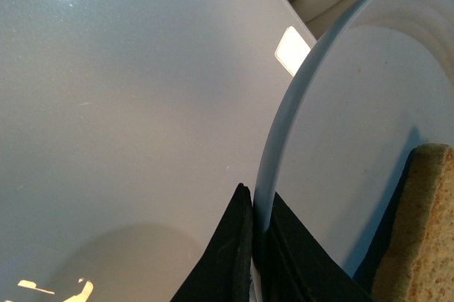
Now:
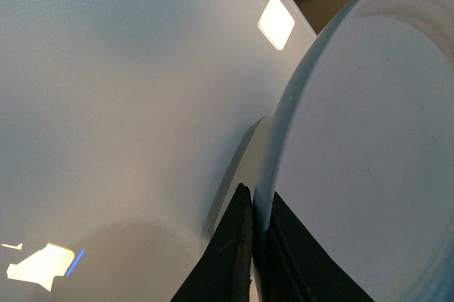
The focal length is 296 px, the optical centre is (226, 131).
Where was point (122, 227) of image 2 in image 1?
[174, 289]
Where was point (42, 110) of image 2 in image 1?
[107, 179]
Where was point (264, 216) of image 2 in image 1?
on the gripper
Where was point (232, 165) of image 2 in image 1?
hidden
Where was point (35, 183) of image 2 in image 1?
[99, 249]
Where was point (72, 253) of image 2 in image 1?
out of view
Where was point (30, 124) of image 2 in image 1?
[97, 193]
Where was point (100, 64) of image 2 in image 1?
[156, 131]
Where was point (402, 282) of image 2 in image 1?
out of view
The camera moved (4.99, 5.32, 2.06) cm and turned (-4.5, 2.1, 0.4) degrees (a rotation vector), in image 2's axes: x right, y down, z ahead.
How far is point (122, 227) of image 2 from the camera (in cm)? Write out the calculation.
Match in image 1: (174, 289)
Lens distortion: small
Corrected for the turn = (174, 289) rotated by (4.5, -2.1, -0.4) degrees = (166, 262)
Parallax in x = 166 − 122 = 44 px
Pixels from centre = 166 − 226 = -60 px
Depth = (focal length × move right − pixels from centre × move ahead) / parallax = (296 × 4.99 − (-60) × 2.06) / 44 = (1477.04 − (-123.6)) / 44 = 1600.64 / 44 = 36.4 cm
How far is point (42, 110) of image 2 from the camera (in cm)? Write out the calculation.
Match in image 1: (107, 179)
Lens distortion: small
Corrected for the turn = (107, 179) rotated by (4.5, -2.1, -0.4) degrees = (96, 157)
Parallax in x = 96 − 42 = 54 px
Pixels from centre = 96 − 226 = -130 px
Depth = (focal length × move right − pixels from centre × move ahead) / parallax = (296 × 4.99 − (-130) × 2.06) / 54 = (1477.04 − (-267.8)) / 54 = 1744.84 / 54 = 32.3 cm
